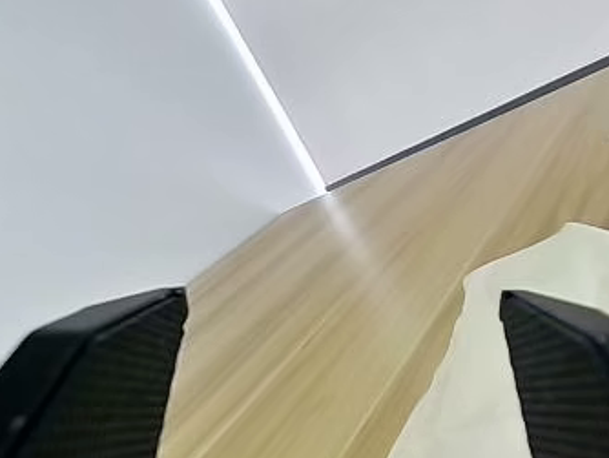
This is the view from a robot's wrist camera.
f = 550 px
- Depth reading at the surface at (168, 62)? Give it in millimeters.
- about 836 mm
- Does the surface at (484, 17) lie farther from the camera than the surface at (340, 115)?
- nope
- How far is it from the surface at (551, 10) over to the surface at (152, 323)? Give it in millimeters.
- about 727 mm
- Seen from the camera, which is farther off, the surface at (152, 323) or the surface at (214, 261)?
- the surface at (214, 261)
